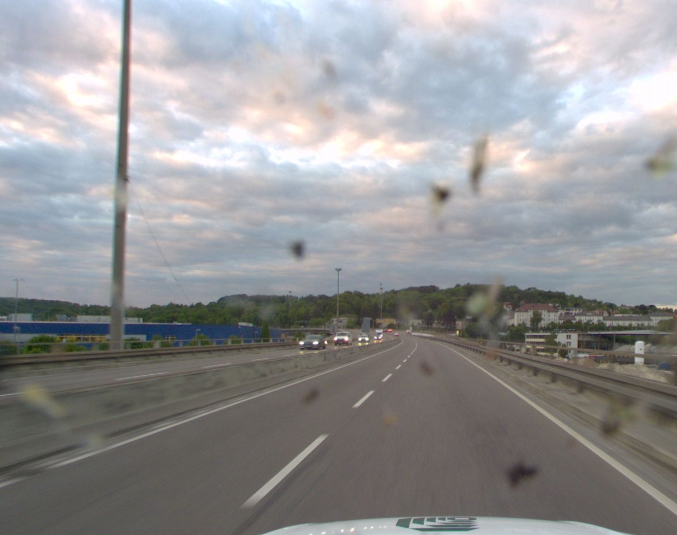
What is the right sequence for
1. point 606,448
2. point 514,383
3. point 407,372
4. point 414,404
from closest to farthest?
point 606,448 < point 414,404 < point 514,383 < point 407,372

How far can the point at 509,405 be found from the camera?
9.45 m

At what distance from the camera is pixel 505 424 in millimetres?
7526

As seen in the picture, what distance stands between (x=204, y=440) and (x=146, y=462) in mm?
1250

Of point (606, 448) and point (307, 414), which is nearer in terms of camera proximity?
point (606, 448)

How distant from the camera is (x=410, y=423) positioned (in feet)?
26.5

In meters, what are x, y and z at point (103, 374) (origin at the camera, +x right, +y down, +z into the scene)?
(-8.42, 4.01, 19.81)

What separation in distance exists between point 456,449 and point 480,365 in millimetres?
16923

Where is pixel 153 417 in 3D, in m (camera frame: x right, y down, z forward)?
(-3.23, 2.70, 9.38)

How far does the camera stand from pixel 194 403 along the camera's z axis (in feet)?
36.6

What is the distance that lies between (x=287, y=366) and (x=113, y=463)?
43.8ft

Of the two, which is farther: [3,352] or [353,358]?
[353,358]

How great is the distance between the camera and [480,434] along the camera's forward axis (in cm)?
682

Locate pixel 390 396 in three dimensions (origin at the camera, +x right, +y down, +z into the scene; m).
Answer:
(1.31, 3.08, 11.72)

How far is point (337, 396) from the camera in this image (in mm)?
12296

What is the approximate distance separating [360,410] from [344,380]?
665cm

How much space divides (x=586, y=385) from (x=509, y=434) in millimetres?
3781

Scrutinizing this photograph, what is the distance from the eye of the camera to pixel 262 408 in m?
10.5

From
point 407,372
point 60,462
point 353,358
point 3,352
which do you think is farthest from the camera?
point 353,358

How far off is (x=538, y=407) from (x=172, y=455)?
6.58m

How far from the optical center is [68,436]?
25.6 feet

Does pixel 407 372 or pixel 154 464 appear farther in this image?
pixel 407 372

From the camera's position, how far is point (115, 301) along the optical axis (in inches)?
1365
